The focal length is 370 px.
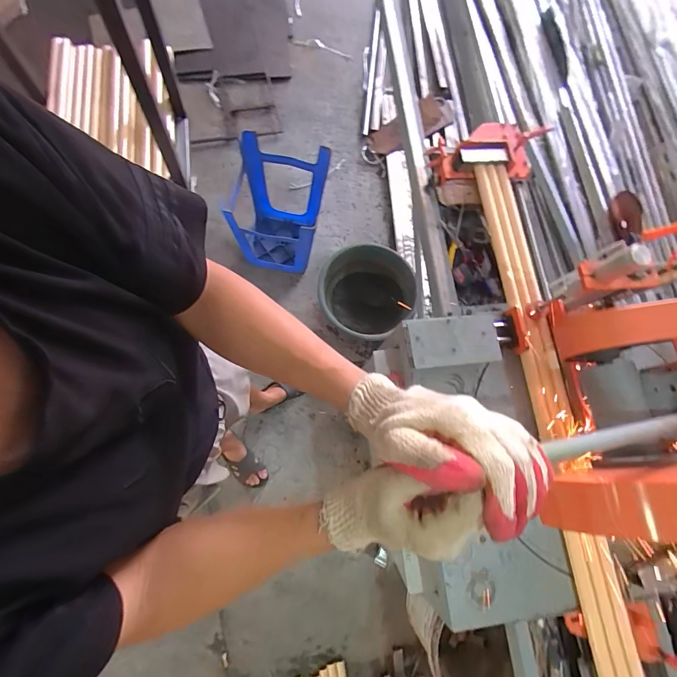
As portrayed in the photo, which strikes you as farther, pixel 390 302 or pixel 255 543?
pixel 390 302

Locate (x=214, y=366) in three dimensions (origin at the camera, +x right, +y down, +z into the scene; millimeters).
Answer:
(-239, 53, 721)

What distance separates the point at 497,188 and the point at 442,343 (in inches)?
19.66

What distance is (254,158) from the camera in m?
1.433

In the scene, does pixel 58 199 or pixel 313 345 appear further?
pixel 313 345

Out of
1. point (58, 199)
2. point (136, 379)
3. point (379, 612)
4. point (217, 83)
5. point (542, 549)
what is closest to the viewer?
point (58, 199)

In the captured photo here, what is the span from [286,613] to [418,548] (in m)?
1.346

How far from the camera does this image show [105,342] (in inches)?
10.47

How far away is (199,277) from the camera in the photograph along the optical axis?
14.03 inches

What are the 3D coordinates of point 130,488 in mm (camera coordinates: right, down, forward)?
(-169, 122, 305)

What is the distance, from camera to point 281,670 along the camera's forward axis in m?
1.268

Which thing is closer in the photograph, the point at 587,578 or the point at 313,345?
the point at 313,345

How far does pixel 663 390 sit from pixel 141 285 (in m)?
0.820

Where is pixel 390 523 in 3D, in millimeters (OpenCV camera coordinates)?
(39, 137, 278)

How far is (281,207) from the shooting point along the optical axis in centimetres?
181.0

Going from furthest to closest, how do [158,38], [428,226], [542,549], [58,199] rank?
[158,38]
[428,226]
[542,549]
[58,199]

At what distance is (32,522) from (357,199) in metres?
1.808

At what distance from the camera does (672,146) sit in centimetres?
196.3

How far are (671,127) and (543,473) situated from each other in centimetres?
266.1

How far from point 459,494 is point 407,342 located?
0.606m

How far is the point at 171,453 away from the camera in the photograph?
1.310 feet

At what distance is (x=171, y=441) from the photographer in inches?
15.51

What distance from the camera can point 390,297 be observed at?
1.720 m
